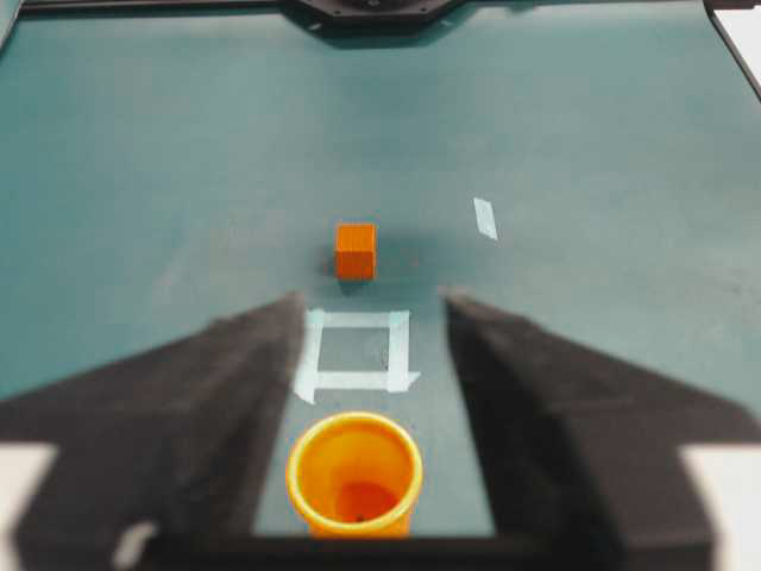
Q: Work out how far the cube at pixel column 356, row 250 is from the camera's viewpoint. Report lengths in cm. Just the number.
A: 47
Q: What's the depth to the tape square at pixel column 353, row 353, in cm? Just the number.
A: 45
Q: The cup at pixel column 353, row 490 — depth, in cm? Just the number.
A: 38
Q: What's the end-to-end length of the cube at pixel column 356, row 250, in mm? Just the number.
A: 37
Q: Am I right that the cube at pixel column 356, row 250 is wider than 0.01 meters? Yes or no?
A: Yes
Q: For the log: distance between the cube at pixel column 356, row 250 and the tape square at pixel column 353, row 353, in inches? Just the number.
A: 3
